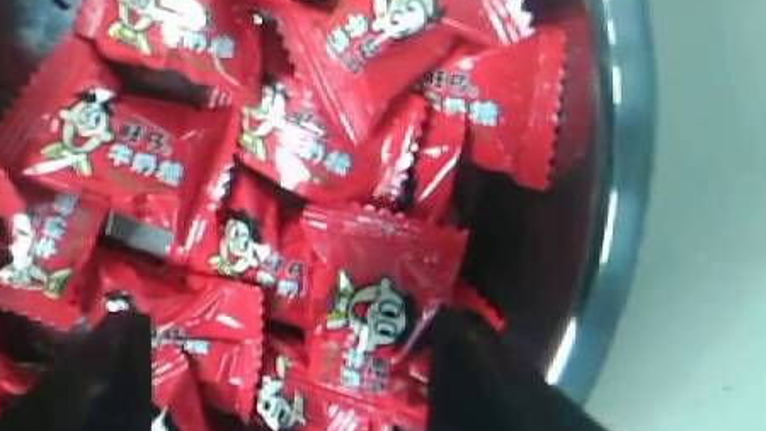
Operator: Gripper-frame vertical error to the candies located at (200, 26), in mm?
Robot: Up by 39 mm.
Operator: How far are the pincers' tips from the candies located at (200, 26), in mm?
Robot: 63 mm.
